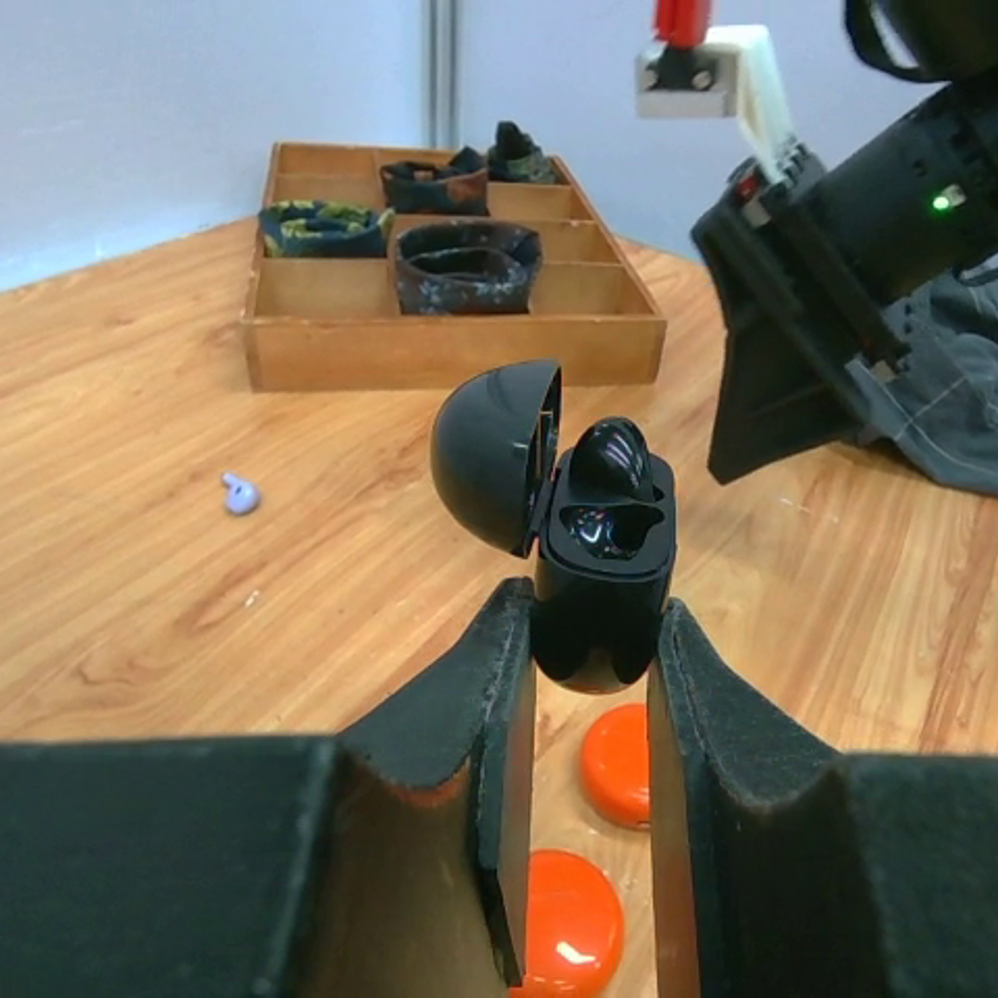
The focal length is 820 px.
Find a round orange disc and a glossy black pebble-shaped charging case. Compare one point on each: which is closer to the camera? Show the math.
Round orange disc: at (616, 757), depth ≈ 30.2 cm
Glossy black pebble-shaped charging case: at (597, 510), depth ≈ 11.9 cm
Compare the depths: 11.9 < 30.2
Closer to the camera: glossy black pebble-shaped charging case
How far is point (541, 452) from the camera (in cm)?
11.9
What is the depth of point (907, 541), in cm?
45.8
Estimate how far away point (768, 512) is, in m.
0.463
